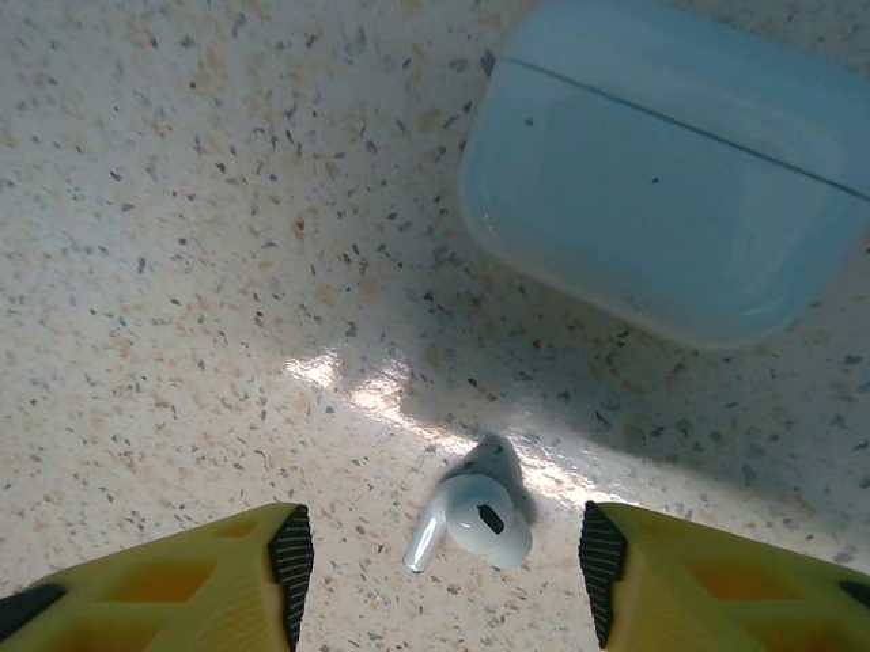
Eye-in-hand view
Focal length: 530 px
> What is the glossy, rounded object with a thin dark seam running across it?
It is a charging case for wireless earbuds.
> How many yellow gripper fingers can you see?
Two yellow fingers
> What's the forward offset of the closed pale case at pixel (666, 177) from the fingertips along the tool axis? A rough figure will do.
About 1 cm, forward only.
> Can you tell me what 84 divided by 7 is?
84 divided by 7 is 12.
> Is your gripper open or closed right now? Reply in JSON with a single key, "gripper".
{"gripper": "open"}
